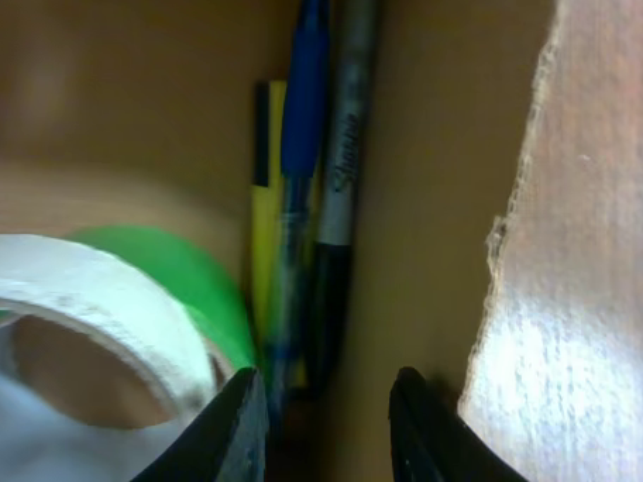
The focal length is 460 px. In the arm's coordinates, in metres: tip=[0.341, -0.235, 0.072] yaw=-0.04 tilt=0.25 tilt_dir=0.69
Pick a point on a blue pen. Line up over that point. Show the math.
Blue pen: at (309, 68)
Going straight down, the gripper lands at: (300, 282)
Offset right in the image: about 0.004 m
Offset up in the image: about 0.067 m
Image right, in the arm's axes = (cos(yaw), sin(yaw)) = (cos(-0.04), sin(-0.04)) = (0.999, -0.040)
Image up, in the arm's axes = (-sin(yaw), cos(yaw)) = (0.040, 0.999)
Move = offset right * image right + offset up * image up = 0.004 * (0.999, -0.040) + 0.067 * (0.040, 0.999) = (0.007, 0.067) m
New position = tip + move = (0.341, -0.235) + (0.007, 0.067) = (0.348, -0.168) m
Distance to move = sqrt(0.007^2 + 0.067^2) = 0.067 m
Lined up before moving (within 0.02 m)? 0.067 >= 0.02, so no
